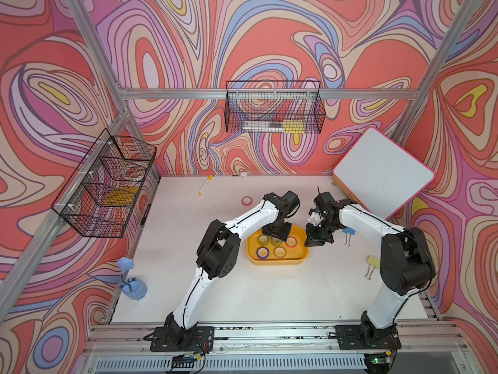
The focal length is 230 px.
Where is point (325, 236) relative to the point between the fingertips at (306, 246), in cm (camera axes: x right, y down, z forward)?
4.5, -5.7, -10.3
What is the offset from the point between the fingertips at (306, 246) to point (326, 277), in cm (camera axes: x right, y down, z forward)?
7.4, 11.5, -1.6
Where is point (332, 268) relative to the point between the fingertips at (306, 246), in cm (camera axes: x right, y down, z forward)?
10.8, 8.8, 1.0
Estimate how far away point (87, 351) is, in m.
0.743
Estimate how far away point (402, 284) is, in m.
0.482
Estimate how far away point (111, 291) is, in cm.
87.5
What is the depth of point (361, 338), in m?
0.728
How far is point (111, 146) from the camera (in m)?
0.827
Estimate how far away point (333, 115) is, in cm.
101.7
